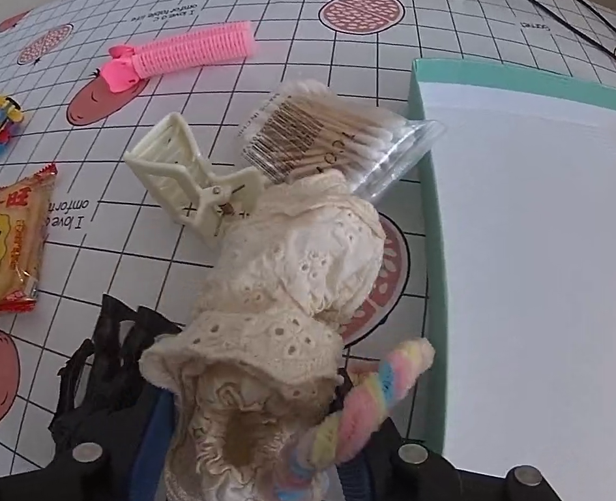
<question>Please verify whether the lens is less than 9 inches from the point at (x=262, y=426). Write 1 for yes and 0 for no.</question>
<answer>1</answer>
<question>Now determine: the pink hair clip at pixel (x=186, y=50) or the point at (x=465, y=295), which is farther from the camera?</question>
<answer>The pink hair clip at pixel (x=186, y=50).</answer>
<question>Estimate the distance between the camera and the colourful bead toy at pixel (x=0, y=125).</question>
<answer>~8.9 inches.</answer>
<question>The point at (x=318, y=44) nearer to the lens than the point at (x=501, y=323)? Write 1 for yes and 0 for no.</question>
<answer>0</answer>
<question>Which of the point at (x=405, y=212) and the point at (x=521, y=286) is at the front, depth-wise?</question>
<answer>The point at (x=521, y=286).</answer>
<question>Need depth of the point at (x=202, y=175) from the camera.</question>
<answer>~6.1 inches.</answer>
<question>how far away is the colourful bead toy at pixel (x=0, y=125) from the pink hair clip at pixel (x=186, y=50)</question>
<answer>~6.0 inches.</answer>
